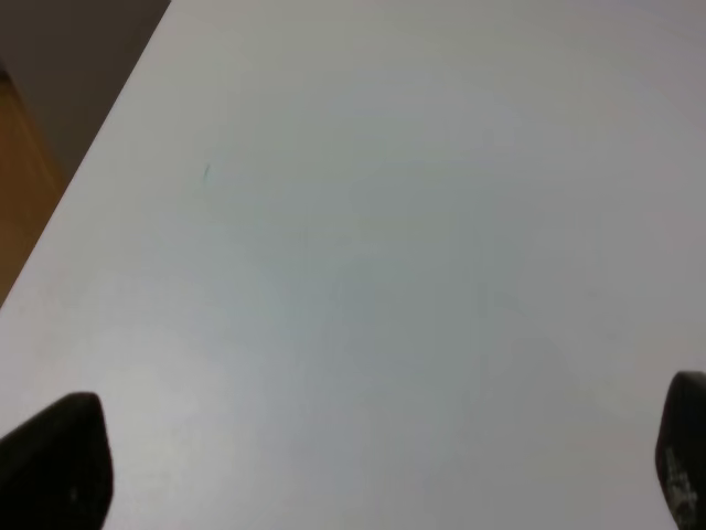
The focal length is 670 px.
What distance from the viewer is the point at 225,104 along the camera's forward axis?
0.384 metres

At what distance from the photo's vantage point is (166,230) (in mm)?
341

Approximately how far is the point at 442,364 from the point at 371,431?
0.152 ft

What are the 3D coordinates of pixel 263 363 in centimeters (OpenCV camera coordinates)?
(-4.1, 4.7, 30.9)

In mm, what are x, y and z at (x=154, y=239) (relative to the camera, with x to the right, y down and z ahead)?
(-98, -11, 338)

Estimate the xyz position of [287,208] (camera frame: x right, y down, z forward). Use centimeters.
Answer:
(-3.4, -2.8, 35.1)

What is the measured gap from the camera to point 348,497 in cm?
28.2

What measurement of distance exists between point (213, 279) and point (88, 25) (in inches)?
23.55

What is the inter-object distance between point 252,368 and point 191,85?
17.7 cm

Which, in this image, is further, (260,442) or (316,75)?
(316,75)

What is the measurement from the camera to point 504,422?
30.2 cm

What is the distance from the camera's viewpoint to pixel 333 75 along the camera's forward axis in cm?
40.1

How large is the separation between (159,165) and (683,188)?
0.286 m

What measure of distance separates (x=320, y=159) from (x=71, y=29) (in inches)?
22.87

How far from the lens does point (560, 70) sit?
415mm

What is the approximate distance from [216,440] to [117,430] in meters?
0.043

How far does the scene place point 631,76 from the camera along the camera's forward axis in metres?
0.416

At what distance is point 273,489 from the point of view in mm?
282

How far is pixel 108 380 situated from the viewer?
0.987 feet
